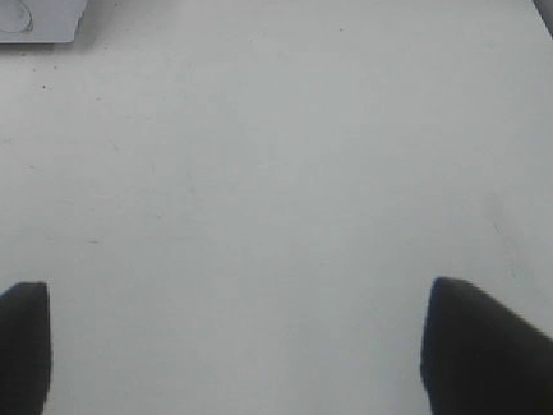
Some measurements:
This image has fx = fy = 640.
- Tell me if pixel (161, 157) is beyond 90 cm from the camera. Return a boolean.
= False
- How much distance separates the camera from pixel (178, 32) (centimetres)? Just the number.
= 53.6
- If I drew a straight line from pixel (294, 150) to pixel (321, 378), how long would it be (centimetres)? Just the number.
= 16.8
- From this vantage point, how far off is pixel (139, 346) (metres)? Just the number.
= 0.369
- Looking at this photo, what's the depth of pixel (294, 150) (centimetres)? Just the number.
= 46.1
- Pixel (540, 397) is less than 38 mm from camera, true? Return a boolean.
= False
